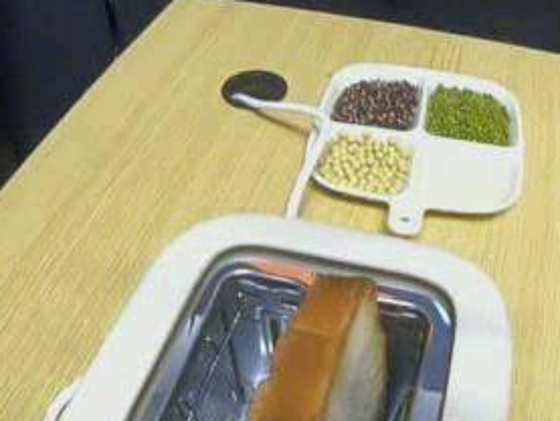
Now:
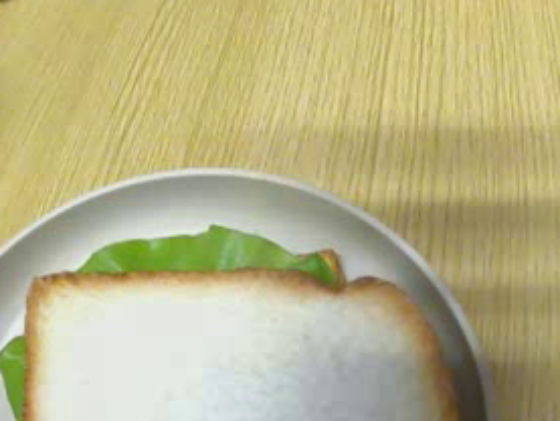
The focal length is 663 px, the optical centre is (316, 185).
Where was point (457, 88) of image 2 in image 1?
out of view
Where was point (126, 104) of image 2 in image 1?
out of view
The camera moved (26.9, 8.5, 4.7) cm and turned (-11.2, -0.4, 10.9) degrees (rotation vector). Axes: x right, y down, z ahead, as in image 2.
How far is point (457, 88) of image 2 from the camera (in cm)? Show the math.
Match in image 1: out of view, so can't triangulate
Estimated depth ≈ 30.3 cm
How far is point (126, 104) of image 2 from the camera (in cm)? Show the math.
Match in image 1: out of view, so can't triangulate
Estimated depth ≈ 32.1 cm
